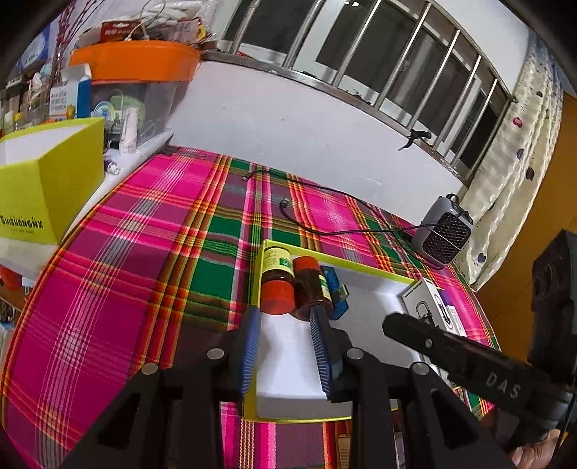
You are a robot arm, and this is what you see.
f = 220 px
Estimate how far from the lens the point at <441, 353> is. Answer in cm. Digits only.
8.9
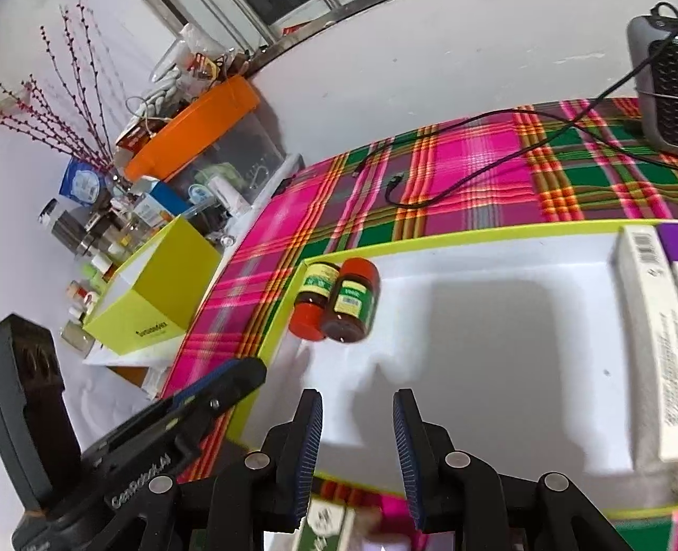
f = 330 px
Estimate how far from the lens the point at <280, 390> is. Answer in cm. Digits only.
22.6
